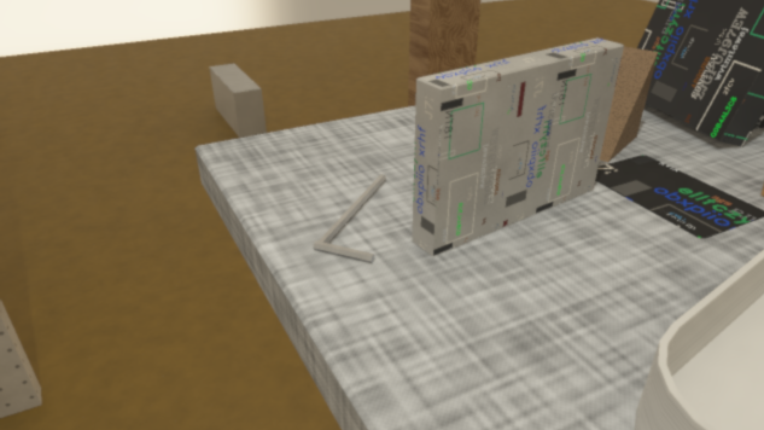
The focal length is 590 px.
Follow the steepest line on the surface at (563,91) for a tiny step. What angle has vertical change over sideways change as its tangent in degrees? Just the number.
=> 90
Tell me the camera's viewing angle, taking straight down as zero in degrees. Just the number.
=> 60
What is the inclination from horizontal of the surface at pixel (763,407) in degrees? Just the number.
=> 0
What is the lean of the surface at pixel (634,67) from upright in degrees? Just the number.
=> 42
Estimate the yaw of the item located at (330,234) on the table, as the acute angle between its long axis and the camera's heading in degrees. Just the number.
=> 23
